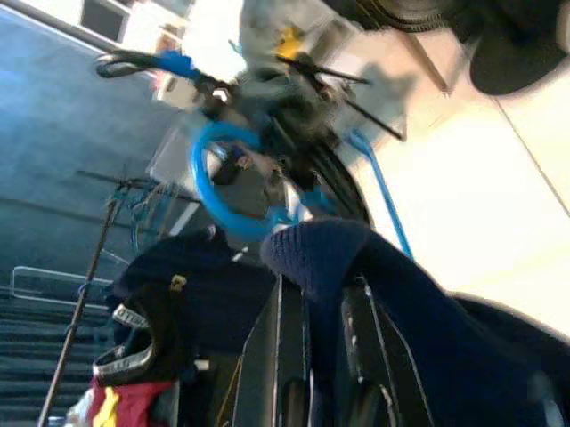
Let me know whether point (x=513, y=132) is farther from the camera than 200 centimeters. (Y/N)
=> N
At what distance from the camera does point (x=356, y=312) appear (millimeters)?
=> Roughly 74 millimeters.
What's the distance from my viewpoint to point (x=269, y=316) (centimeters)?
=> Estimated at 7.7 centimeters.
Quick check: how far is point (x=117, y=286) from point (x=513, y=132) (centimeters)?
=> I'd say 110.1 centimeters.
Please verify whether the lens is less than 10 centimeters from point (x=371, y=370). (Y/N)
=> Y
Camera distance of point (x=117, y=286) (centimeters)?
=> 88.4 centimeters, roughly.
